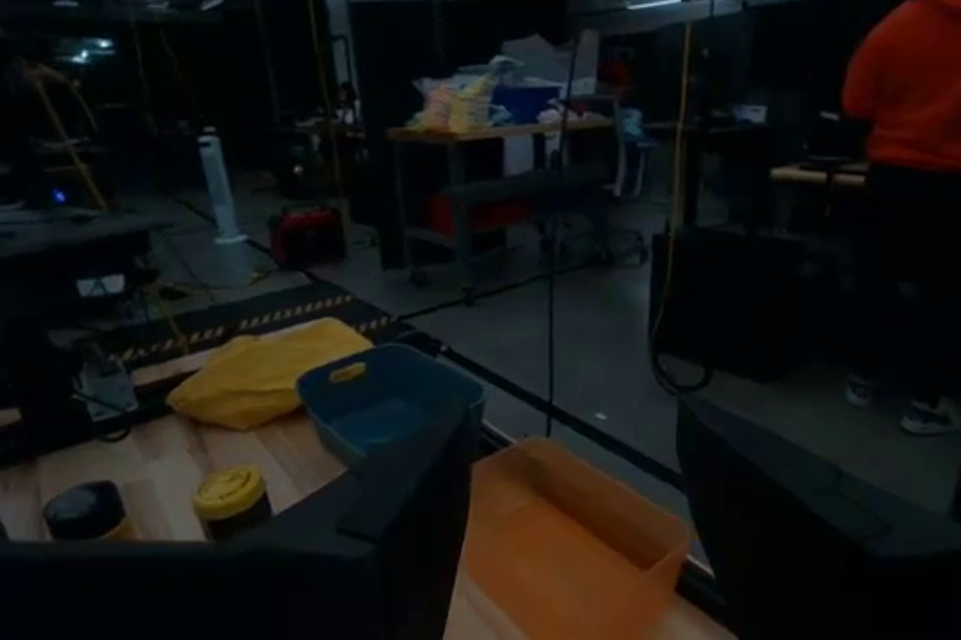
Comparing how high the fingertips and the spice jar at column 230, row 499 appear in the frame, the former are higher.
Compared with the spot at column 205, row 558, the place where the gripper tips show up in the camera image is higher.
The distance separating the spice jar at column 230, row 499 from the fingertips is 400 mm.
